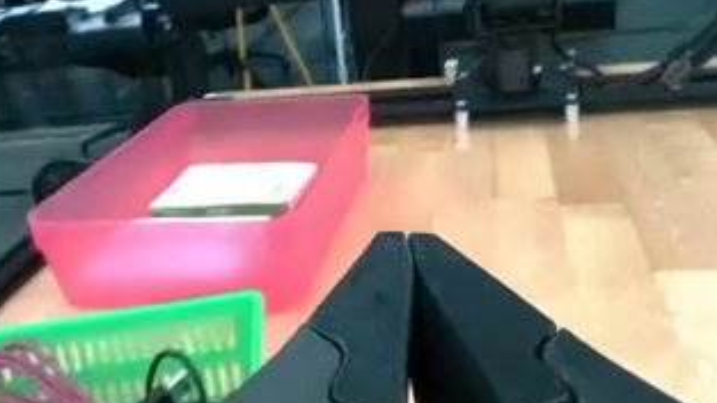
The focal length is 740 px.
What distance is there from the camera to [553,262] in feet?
1.59

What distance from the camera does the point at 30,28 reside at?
2.09 m

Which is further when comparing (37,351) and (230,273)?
(230,273)

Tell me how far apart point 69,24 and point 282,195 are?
1718mm

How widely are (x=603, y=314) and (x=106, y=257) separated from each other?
0.30m

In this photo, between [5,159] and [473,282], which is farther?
[5,159]

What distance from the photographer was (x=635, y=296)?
0.44 metres

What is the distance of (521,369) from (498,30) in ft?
2.25

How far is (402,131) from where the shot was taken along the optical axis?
29.58 inches

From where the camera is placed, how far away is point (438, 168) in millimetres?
656

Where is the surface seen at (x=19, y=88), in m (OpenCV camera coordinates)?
(-1.705, -0.570, 3.644)

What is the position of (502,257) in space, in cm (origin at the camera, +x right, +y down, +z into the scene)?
(9.5, 3.6, 49.8)

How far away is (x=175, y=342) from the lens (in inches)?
14.77

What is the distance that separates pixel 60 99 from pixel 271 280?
353.3 centimetres

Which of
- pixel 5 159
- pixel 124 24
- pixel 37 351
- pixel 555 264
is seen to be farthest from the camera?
pixel 5 159

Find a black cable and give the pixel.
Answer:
[170,383]

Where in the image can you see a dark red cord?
(14, 378)

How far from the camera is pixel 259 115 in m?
0.67

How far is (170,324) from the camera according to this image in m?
0.37
